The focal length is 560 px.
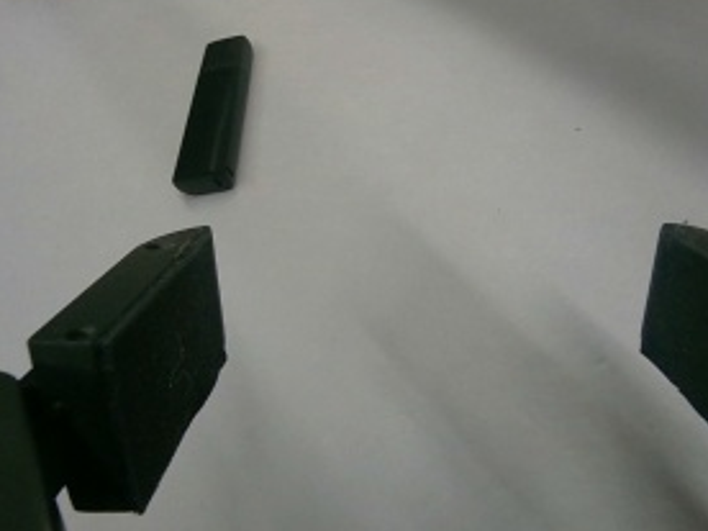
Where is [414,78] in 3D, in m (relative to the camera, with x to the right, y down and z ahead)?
(0.019, -0.058, 0.172)

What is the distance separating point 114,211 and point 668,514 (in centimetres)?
17.7

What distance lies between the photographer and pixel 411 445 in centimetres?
12.3

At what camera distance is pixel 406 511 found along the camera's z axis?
117 mm

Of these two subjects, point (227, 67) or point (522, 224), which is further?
point (227, 67)

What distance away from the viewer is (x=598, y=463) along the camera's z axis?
0.356 ft

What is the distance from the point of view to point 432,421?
0.124 meters

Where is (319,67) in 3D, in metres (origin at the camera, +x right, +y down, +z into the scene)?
(-0.011, -0.066, 0.189)

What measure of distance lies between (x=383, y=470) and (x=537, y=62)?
12.0 centimetres

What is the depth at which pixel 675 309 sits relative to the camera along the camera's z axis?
0.087 meters

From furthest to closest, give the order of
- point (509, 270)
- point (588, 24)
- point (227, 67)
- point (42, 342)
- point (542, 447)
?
point (227, 67) → point (588, 24) → point (509, 270) → point (542, 447) → point (42, 342)

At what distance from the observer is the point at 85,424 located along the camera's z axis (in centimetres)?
6.5

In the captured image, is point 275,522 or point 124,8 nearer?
point 275,522

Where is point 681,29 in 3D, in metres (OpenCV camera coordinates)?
(0.091, -0.065, 0.148)

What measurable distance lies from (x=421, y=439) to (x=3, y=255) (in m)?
0.160

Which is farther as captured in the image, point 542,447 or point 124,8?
point 124,8

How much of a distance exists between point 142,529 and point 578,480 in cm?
10.1

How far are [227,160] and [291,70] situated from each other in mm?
43

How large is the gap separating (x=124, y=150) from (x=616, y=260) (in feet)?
0.545

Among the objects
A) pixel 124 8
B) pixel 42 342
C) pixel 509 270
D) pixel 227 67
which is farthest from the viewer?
pixel 124 8

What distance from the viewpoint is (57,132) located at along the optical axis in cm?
22.1

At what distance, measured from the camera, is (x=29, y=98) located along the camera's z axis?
23.7cm

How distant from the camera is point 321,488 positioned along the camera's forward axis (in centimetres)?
12.6
